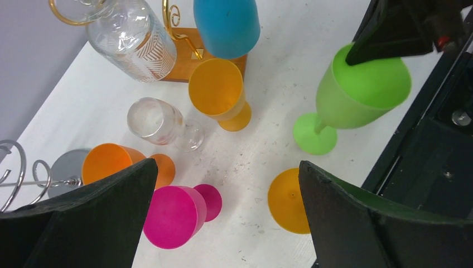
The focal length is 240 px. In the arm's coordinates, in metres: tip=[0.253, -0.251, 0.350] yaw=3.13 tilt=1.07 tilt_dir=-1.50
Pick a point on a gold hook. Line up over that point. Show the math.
Gold hook: at (168, 18)
Going straight down, the gripper lands at: (258, 176)
Offset right in the picture ≈ -0.126 m
Offset up in the picture ≈ 0.235 m
Picture right, in the arm's axes = (cos(yaw), sin(yaw)) = (cos(3.13), sin(3.13)) = (-1.000, 0.012)
Picture up, in the arm's axes = (-sin(yaw), cos(yaw)) = (-0.012, -1.000)
Move = offset right × picture right + offset up × picture up = -0.126 × (-1.000, 0.012) + 0.235 × (-0.012, -1.000) = (0.123, -0.237) m
Goal = tip + move = (0.253, -0.251) + (0.123, -0.237) = (0.376, -0.488) m
Length of the move = √(0.123² + (-0.237)²) = 0.267 m
Lined up to begin with (within 0.02 m)? 0.267 ≥ 0.02, so no
